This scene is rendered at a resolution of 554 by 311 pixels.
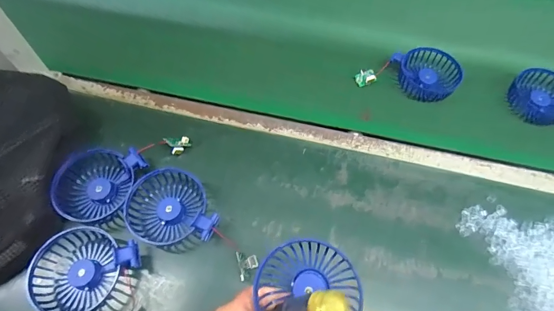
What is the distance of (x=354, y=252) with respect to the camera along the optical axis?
389 mm

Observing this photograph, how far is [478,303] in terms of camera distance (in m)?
0.360

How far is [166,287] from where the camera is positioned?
36.5 centimetres

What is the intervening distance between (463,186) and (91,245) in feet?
1.493

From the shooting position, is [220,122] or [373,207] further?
[220,122]

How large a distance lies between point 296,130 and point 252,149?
68mm

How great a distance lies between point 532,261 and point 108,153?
1.663 ft

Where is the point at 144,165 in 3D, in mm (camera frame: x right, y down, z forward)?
(-158, 12, 400)

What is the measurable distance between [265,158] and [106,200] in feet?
0.653

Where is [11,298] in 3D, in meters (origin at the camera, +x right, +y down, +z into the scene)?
(-0.284, 0.154, 0.360)

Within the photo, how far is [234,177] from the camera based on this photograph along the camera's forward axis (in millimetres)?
428

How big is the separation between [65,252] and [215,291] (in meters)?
0.170

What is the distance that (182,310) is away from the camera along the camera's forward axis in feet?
1.174

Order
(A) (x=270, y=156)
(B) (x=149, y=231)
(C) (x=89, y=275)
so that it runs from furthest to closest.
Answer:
1. (A) (x=270, y=156)
2. (B) (x=149, y=231)
3. (C) (x=89, y=275)

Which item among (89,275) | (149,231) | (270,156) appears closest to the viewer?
(89,275)

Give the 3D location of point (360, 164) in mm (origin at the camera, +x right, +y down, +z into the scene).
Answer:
(109, 11, 439)

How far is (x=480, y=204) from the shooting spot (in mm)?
412

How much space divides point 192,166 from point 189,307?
0.167 m

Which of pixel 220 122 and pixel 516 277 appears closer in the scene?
pixel 516 277

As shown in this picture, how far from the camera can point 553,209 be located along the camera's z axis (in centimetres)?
41.1

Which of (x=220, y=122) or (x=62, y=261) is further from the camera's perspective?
(x=220, y=122)

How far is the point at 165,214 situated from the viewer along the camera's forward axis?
0.387 m

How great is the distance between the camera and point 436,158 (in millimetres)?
449
